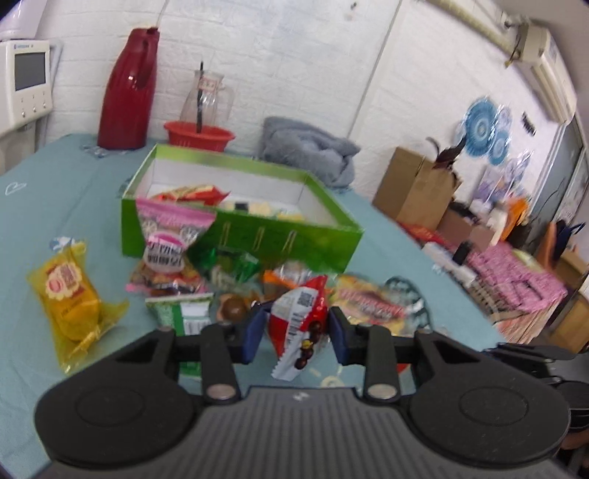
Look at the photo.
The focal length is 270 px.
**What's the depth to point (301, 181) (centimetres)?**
Roughly 49.1 cm.

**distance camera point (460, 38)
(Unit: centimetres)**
Looks like 72.6 cm.

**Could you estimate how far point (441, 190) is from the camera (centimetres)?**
It's roughly 91.7 cm from the lens.

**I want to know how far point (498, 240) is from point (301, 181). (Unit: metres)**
Looks like 1.662 m.

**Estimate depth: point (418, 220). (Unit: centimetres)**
I'd say 96.0 cm.

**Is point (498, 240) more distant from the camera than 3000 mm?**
No.

